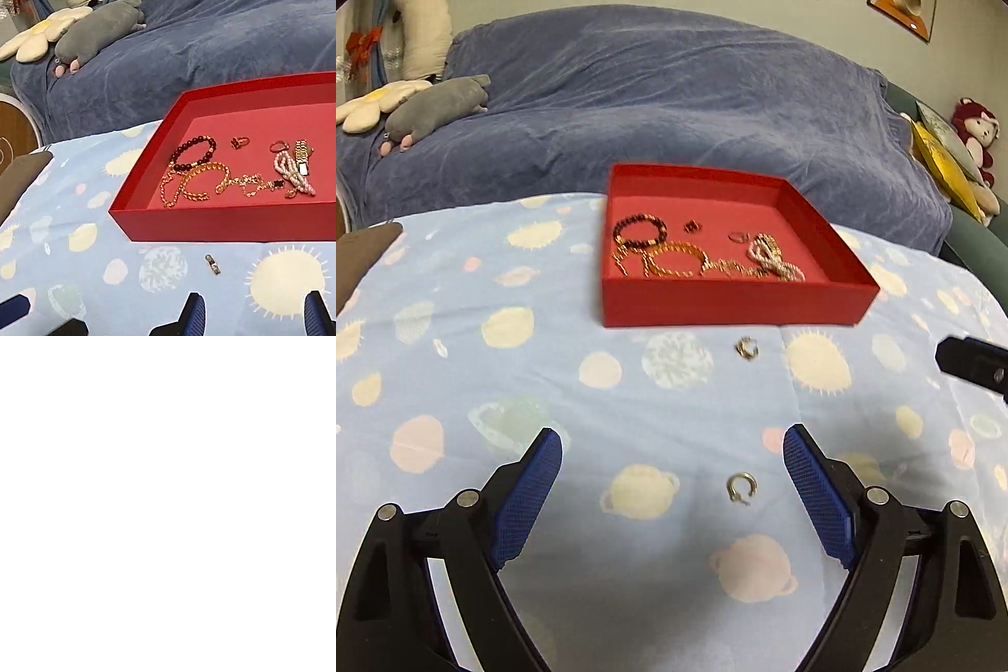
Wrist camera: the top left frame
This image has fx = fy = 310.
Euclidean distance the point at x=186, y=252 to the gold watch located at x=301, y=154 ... 15.8 cm
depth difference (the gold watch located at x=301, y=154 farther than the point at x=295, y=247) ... 6.9 cm
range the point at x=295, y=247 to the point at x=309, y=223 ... 2.9 cm
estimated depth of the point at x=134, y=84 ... 100.4 cm
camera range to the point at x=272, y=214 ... 22.8 cm
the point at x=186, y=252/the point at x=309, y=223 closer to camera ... The point at x=309, y=223
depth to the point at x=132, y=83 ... 100.7 cm
